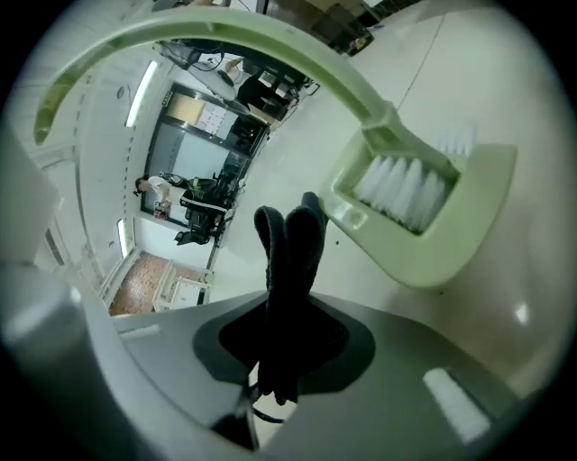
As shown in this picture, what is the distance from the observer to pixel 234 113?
2274mm

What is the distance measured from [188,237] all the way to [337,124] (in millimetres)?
3115

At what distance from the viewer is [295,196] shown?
15.01 inches

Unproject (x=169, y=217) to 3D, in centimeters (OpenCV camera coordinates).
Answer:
(-331.8, -25.8, 303.1)

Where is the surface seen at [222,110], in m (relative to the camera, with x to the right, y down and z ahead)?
(-1.411, -2.444, 2.161)

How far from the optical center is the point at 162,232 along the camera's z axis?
2970mm

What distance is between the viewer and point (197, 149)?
8.161 ft

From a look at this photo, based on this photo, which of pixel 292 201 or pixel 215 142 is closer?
pixel 292 201

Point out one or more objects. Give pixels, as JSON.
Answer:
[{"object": "cloth", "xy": [288, 252]}]

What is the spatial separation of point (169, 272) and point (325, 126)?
2.450 m

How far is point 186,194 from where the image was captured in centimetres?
144.5

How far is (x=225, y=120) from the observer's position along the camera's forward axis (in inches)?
90.63

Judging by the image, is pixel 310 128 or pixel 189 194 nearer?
pixel 310 128

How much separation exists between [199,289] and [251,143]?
394.1 cm

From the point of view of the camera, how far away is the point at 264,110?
1246mm

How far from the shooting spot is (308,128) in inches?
19.28

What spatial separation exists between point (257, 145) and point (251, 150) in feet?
0.573

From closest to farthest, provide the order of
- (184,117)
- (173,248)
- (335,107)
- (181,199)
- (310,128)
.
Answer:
(335,107)
(310,128)
(181,199)
(184,117)
(173,248)
